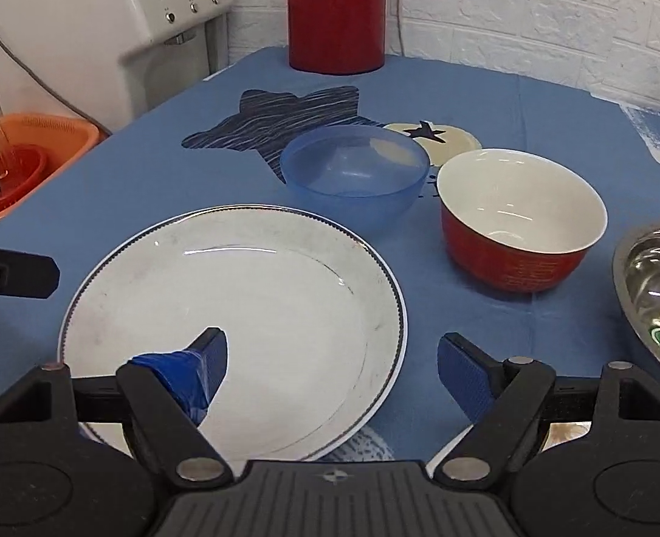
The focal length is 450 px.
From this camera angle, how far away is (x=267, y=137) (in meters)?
0.42

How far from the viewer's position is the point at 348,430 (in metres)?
0.17

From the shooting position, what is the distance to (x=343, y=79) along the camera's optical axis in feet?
1.77

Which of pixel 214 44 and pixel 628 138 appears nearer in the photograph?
pixel 628 138

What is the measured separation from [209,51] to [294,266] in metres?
0.63

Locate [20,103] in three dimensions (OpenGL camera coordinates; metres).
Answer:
(-0.571, 0.287, -0.649)

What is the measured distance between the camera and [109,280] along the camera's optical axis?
0.24 meters

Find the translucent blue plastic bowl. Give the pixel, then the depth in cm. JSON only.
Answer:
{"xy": [356, 174], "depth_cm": 35.7}

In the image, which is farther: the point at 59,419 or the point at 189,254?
the point at 189,254

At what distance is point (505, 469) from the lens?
0.195 ft

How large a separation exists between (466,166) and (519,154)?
4.4 centimetres

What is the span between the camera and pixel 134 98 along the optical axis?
1.930 ft

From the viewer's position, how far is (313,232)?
26.9cm

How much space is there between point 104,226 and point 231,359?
0.565ft

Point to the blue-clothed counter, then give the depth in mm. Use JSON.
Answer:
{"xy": [550, 110], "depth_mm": 479}

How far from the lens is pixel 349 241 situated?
0.26 meters

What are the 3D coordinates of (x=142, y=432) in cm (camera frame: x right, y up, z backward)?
(-3.1, -2.8, -6.7)

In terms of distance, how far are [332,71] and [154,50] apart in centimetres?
27.6

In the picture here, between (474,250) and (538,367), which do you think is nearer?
(538,367)
